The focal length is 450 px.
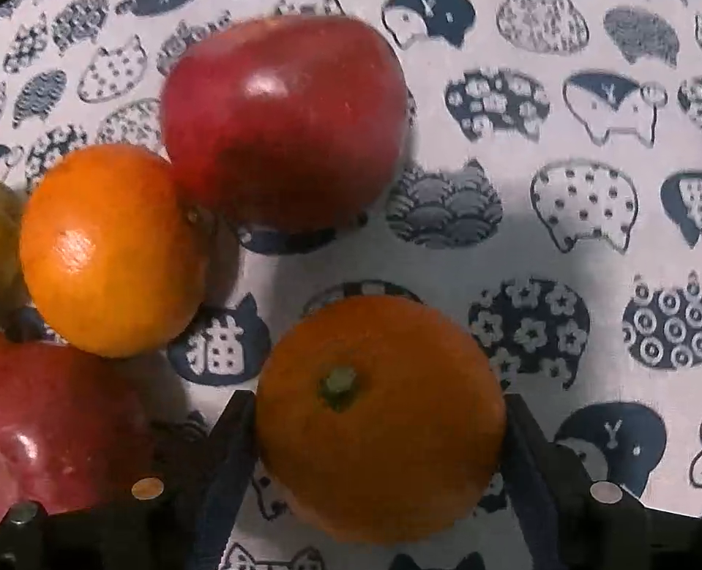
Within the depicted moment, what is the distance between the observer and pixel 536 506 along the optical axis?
7.6 cm

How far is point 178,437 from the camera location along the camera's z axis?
14.2 cm

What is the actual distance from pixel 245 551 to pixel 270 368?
2.73 inches

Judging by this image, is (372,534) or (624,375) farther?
(624,375)

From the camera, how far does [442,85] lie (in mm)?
162

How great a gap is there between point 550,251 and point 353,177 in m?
0.074

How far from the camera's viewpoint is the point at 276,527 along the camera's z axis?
127 millimetres

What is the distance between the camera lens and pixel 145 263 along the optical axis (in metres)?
0.107

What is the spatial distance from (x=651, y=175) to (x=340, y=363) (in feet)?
0.451

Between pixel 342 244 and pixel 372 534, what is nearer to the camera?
pixel 372 534

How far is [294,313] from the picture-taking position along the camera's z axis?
14.9cm

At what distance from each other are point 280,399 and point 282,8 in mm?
171

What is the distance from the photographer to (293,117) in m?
0.099

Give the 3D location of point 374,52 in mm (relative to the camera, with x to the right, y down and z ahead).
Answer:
(5, -59, 105)

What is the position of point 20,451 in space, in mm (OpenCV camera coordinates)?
(-84, 41, 86)

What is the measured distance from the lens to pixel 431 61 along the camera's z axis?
0.165 meters

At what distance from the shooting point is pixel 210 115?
0.330ft

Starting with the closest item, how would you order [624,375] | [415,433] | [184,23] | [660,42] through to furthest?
1. [415,433]
2. [624,375]
3. [660,42]
4. [184,23]

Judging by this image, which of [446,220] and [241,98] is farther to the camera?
[446,220]

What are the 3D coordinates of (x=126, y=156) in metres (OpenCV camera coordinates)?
(-0.063, -0.035, 0.111)

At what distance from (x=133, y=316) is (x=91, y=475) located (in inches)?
1.71

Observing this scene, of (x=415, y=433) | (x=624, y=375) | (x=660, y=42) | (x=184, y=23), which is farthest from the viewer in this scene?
(x=184, y=23)

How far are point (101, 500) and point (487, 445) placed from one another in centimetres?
9.8
